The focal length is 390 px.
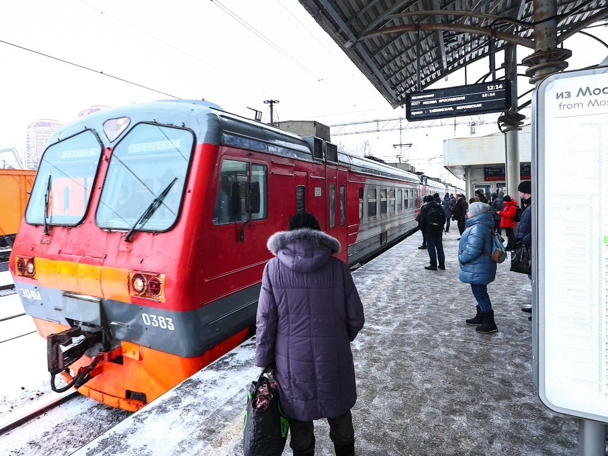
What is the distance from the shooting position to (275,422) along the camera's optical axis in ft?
6.71

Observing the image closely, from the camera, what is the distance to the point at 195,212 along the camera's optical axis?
3.45m

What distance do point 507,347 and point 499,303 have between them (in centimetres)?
182

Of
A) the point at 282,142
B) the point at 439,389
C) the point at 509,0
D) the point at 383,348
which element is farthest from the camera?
the point at 509,0

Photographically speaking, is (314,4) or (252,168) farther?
(314,4)

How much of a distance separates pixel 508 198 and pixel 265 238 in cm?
757

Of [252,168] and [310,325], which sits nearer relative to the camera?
[310,325]

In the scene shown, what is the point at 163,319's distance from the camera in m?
3.40

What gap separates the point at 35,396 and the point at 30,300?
1065 millimetres

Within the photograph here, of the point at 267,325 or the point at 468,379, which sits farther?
the point at 468,379

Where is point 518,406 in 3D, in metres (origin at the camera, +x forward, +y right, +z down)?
(3.04, 1.69, 1.41)

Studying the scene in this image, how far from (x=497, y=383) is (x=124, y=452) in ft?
9.92

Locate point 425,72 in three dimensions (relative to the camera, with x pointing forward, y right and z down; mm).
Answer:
(11453, 3612, -4618)

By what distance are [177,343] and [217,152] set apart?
1.78 metres

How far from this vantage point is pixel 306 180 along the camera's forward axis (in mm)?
5793

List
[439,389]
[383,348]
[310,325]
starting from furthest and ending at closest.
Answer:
1. [383,348]
2. [439,389]
3. [310,325]

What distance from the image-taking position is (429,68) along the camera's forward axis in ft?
37.0

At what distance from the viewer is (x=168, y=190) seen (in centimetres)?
359

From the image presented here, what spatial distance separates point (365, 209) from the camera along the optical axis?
9.43 m

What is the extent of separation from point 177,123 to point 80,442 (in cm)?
305

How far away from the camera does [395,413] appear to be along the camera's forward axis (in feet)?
9.75

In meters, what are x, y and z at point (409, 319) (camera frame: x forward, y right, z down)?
(5.22, 1.44, 1.24)

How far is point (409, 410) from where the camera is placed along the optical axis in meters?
3.01
